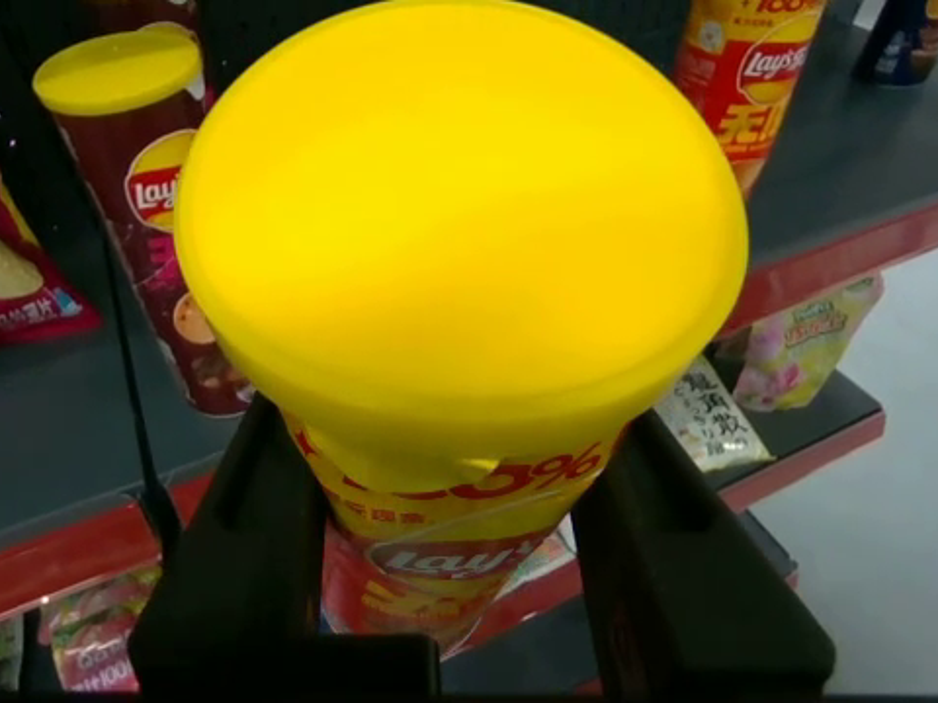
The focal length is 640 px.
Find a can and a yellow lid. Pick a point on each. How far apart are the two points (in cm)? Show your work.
Can: pixel (741, 55), depth ≈ 35.0 cm
Yellow lid: pixel (126, 69), depth ≈ 26.2 cm
Offset in the image plane ≈ 30.8 cm
Depth offset = 35.0 - 26.2 = 8.8 cm
Distance = sqrt(offset in the image plane^2 + depth offset^2) = sqrt(30.8^2 + 8.8^2) = 32.0 cm
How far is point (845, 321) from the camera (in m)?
0.81
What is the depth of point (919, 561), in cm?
124.0
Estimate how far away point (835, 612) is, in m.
1.18
